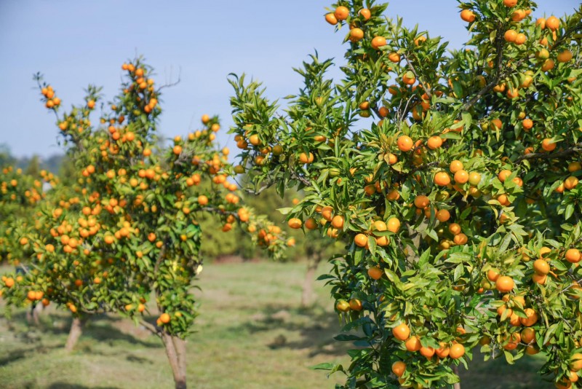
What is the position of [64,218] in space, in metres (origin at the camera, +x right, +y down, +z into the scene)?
(-3.10, 0.32, 6.78)

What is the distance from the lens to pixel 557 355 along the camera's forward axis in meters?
3.39

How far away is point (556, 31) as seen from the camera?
13.5 ft

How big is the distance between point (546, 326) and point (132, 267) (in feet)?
16.9

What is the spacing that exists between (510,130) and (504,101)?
27 centimetres

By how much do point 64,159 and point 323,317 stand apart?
31214 millimetres

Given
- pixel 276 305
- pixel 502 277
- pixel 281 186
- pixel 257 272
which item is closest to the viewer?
pixel 502 277

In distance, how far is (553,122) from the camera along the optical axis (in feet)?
13.2

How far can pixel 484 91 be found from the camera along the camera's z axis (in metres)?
3.93

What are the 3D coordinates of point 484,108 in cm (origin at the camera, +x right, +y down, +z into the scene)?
(183, -81, 470)

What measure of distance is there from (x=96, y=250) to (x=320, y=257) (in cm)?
1324

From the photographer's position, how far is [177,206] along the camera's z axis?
21.5 ft

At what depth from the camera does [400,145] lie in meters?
3.35

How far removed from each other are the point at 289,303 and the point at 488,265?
1931 centimetres

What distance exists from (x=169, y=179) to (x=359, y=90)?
3261 mm

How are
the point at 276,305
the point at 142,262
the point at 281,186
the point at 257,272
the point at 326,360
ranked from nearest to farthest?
the point at 281,186, the point at 142,262, the point at 326,360, the point at 276,305, the point at 257,272

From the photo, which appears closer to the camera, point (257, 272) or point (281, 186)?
point (281, 186)

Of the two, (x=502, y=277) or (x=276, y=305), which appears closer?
(x=502, y=277)

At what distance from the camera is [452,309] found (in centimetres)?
325

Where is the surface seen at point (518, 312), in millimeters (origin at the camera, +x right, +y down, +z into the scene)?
(1500, 775, 3271)

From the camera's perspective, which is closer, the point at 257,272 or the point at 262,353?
the point at 262,353

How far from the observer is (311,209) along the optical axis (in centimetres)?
343

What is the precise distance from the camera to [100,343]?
13.6m
